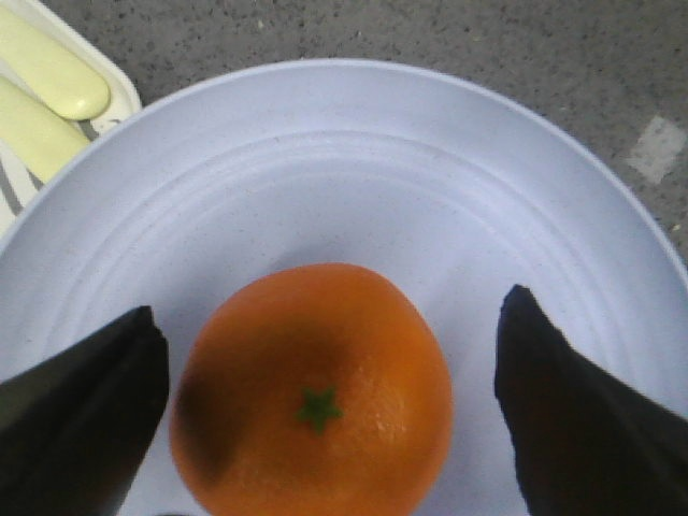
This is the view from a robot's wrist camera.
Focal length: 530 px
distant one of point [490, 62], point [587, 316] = Point [490, 62].
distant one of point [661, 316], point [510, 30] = Point [510, 30].
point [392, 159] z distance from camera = 196 mm.
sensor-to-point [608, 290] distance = 178 mm.
